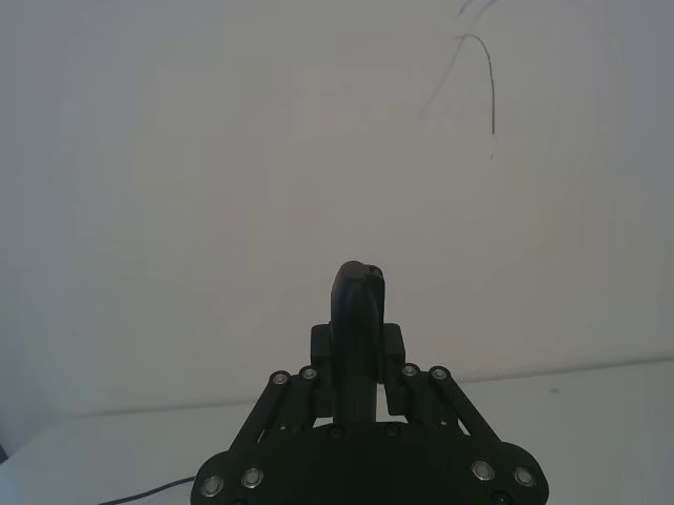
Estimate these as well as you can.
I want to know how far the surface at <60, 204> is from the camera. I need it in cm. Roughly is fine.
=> 56 cm.
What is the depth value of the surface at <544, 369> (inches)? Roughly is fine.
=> 22 in.
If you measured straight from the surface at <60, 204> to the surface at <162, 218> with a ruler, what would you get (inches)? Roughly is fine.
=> 6 in.
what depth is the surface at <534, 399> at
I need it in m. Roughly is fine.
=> 0.51 m.
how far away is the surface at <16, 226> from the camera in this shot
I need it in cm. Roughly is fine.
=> 58 cm.
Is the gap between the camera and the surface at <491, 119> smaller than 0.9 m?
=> Yes.
